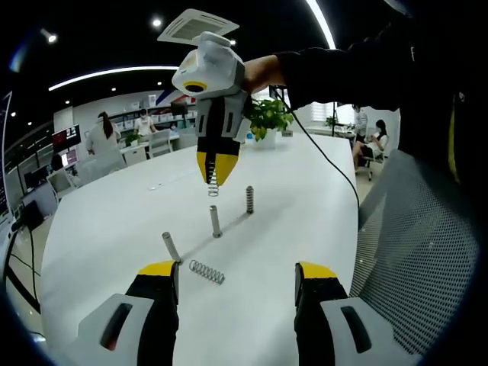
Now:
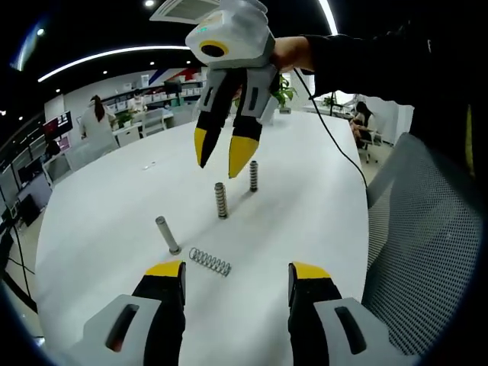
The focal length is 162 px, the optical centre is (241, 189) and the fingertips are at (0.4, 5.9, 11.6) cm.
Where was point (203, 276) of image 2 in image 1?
[201, 285]
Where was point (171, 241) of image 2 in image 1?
[174, 253]
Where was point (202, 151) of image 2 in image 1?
[206, 171]
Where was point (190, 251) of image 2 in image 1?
[190, 263]
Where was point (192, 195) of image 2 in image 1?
[193, 215]
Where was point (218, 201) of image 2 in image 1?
[213, 221]
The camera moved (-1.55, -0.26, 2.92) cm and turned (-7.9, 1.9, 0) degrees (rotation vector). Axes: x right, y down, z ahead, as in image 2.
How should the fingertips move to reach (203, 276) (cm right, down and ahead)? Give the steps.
In image 1: (201, 285)
Lens distortion: too large to triangulate
Depth ≈ 16.2 cm
Right of the camera ≈ -4.3 cm
Down from the camera ≈ 10.0 cm
From the fingertips = (right, down, depth) - fingertips = (-4.3, 10.0, 16.2) - (0.4, 5.9, 11.6) = (-4.7, 4.1, 4.6) cm
If I closed now, would that point be between the fingertips? no
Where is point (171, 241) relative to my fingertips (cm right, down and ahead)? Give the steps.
In image 1: (174, 253)
Lens distortion: too large to triangulate
Depth ≈ 17.7 cm
Right of the camera ≈ -8.6 cm
Down from the camera ≈ 6.4 cm
From the fingertips = (right, down, depth) - fingertips = (-8.6, 6.4, 17.7) - (0.4, 5.9, 11.6) = (-9.0, 0.5, 6.1) cm
If I closed now, would that point be between the fingertips? no
